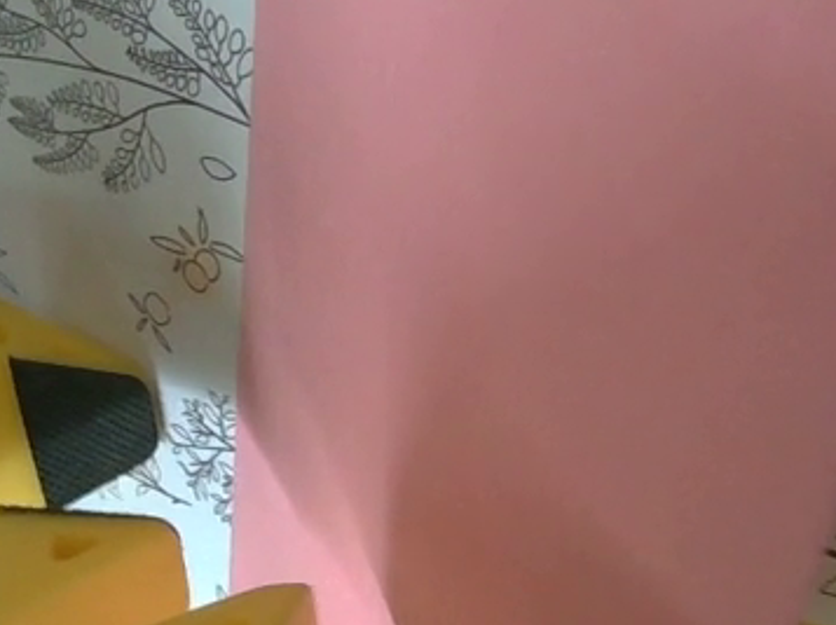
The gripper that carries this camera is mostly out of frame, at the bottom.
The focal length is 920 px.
Operator: what in-plane offset gets the end effector aligned with the paper at (x=511, y=450) in the wrist cam view
Measure in inches. Number only. Use signs: + is left and up.
Robot: (-0.2, 0.7)
Operator: Estimate the distance between the camera and the paper at (x=511, y=450). Measure in inches. Number only.
Robot: 3.6
